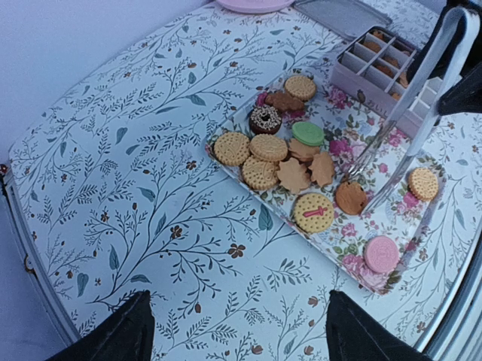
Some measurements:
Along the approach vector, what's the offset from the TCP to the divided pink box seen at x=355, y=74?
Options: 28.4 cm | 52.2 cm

28.4 cm

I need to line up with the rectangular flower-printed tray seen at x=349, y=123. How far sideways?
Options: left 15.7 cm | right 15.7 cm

right 15.7 cm

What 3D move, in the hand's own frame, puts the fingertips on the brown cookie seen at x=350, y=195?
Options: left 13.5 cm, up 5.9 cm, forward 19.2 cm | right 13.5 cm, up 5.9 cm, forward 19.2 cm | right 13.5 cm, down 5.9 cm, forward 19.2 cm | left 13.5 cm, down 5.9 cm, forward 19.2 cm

right 13.5 cm, down 5.9 cm, forward 19.2 cm

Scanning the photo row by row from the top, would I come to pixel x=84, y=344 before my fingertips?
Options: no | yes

no

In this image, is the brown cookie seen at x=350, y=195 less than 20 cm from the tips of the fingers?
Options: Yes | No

No

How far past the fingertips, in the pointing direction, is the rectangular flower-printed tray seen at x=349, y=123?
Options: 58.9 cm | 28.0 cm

28.0 cm

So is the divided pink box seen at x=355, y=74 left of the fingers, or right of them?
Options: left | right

right

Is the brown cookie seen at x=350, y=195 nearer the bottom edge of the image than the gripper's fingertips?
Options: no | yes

no

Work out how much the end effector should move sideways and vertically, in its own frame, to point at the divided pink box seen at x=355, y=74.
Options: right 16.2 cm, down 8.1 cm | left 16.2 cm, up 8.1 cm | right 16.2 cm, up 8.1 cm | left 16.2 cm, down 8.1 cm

right 16.2 cm, up 8.1 cm

